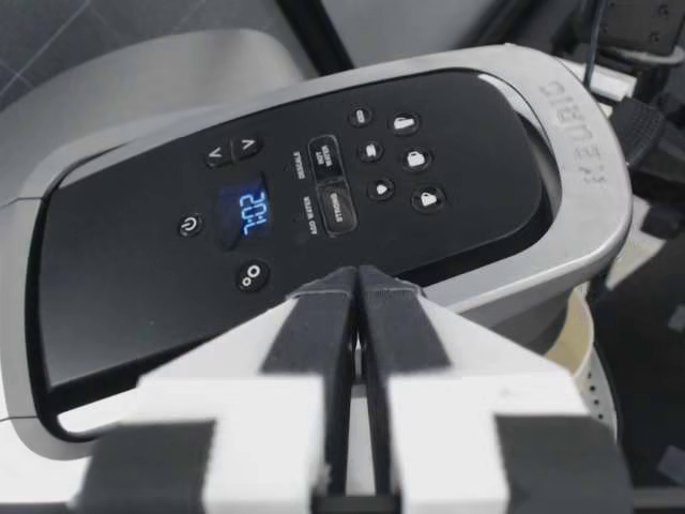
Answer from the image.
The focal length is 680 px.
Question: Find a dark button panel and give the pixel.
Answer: (321, 203)

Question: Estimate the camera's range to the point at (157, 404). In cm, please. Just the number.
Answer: 6.4

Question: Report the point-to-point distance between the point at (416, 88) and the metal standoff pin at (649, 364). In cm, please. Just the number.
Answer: not in this picture

